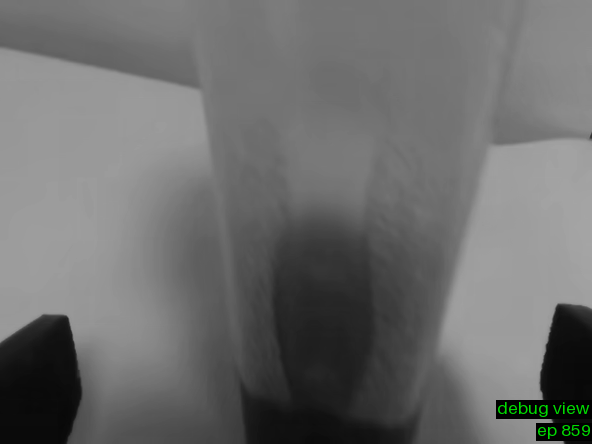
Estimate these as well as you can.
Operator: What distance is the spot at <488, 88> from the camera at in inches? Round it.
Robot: About 11 in.
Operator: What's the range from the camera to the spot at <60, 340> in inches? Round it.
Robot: I'd say 4 in.
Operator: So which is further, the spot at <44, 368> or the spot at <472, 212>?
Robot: The spot at <472, 212> is the more distant one.
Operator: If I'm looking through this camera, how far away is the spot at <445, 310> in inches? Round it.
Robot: It's 7 in away.
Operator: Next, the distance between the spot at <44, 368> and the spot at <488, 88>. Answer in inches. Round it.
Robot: Roughly 9 in.
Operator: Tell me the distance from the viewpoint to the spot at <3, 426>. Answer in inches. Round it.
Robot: About 4 in.
